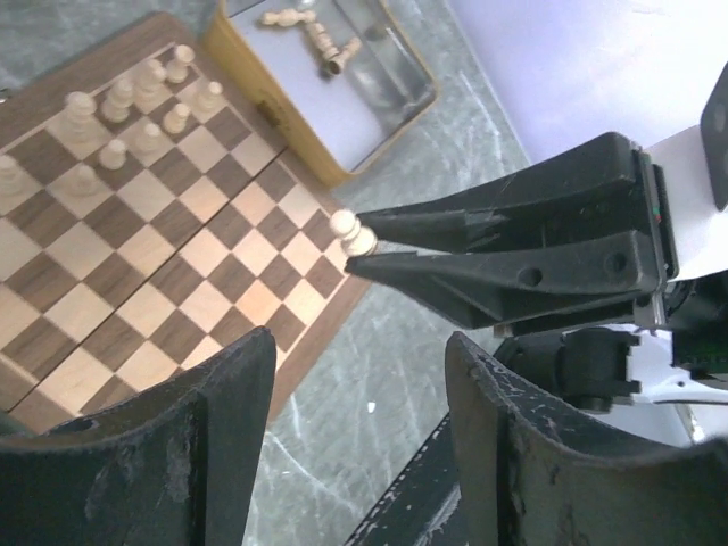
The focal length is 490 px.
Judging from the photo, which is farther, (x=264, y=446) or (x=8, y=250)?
(x=264, y=446)

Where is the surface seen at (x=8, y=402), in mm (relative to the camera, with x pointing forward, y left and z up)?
(301, 216, -78)

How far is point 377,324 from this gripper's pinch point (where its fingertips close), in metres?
0.354

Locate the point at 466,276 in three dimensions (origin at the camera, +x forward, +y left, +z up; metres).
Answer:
(0.208, -0.044, -0.002)

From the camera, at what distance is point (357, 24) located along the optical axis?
0.545m

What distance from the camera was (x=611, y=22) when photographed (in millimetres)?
593

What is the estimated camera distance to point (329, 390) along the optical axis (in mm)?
457

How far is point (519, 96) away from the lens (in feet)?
2.360

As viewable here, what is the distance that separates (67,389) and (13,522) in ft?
1.048

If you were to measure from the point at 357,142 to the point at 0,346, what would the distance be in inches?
14.12

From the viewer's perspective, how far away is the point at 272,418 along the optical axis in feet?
1.369

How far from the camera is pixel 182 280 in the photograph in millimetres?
373

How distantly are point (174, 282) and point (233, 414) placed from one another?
29.1cm

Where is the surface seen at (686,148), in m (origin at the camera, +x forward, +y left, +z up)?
(0.191, -0.129, 0.050)

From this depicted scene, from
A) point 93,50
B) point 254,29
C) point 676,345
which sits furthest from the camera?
point 254,29

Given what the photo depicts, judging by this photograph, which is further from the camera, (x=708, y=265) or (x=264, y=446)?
(x=264, y=446)

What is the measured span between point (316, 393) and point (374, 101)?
1.052 feet

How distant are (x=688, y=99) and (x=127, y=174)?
62.4 cm

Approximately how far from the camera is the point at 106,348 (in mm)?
336

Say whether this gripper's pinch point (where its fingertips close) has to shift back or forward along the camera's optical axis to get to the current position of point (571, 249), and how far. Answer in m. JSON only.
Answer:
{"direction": "forward", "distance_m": 0.042}

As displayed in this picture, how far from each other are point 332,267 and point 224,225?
0.343ft

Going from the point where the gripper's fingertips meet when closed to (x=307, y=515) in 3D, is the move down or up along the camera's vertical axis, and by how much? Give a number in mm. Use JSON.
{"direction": "down", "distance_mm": 192}

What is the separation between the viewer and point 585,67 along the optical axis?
0.639m

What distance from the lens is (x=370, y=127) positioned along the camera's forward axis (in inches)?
21.16

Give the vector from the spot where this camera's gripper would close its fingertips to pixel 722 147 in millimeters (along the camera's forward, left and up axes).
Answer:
(20, -129, 63)

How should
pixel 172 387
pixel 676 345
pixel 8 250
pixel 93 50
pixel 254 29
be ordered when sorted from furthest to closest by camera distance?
1. pixel 254 29
2. pixel 93 50
3. pixel 8 250
4. pixel 676 345
5. pixel 172 387

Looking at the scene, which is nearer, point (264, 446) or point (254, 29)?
point (264, 446)
